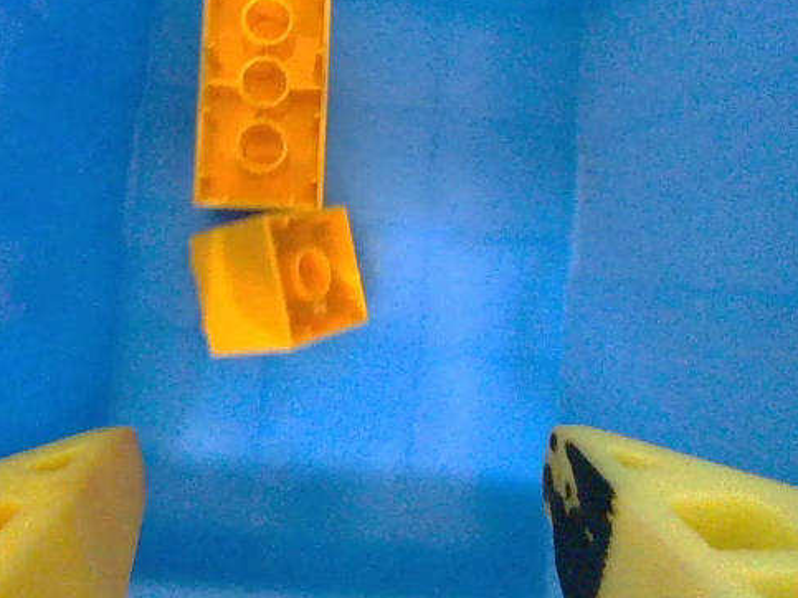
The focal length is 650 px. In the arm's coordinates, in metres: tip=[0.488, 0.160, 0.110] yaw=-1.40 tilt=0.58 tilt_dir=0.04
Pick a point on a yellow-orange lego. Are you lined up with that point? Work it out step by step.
Yellow-orange lego: at (265, 28)
Going straight down, the gripper lands at: (314, 379)
Gap right in the image ≈ -0.014 m
Gap up in the image ≈ 0.091 m
Image right, in the arm's axes = (cos(yaw), sin(yaw)) = (cos(-1.40), sin(-1.40)) = (0.170, -0.985)
Image up, in the arm's axes = (-sin(yaw), cos(yaw)) = (0.985, 0.170)
Move = gap right * image right + gap up * image up = -0.014 * (0.170, -0.985) + 0.091 * (0.985, 0.170) = (0.087, 0.029) m
Goal = tip + move = (0.488, 0.160) + (0.087, 0.029) = (0.575, 0.189) m
Distance to move = sqrt(0.087^2 + 0.029^2) = 0.092 m
Lined up (within 0.02 m)? 0.092 >= 0.02, so no
